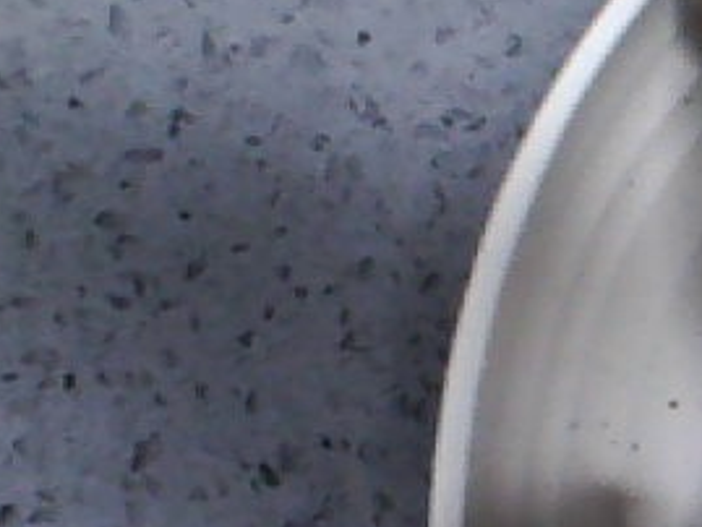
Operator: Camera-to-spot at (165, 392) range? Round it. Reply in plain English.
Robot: 14 cm, roughly.
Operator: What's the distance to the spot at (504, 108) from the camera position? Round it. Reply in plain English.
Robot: The spot at (504, 108) sits about 16 cm away.
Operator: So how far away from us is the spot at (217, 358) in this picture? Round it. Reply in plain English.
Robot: It's 14 cm away.
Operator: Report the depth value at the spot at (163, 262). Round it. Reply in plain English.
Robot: 15 cm from the camera.
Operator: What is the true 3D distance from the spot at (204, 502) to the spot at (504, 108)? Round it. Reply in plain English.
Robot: Roughly 6 cm.
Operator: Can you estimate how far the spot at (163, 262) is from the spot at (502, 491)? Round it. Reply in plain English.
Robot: Roughly 5 cm.
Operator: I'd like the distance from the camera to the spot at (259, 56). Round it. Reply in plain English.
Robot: Approximately 15 cm.
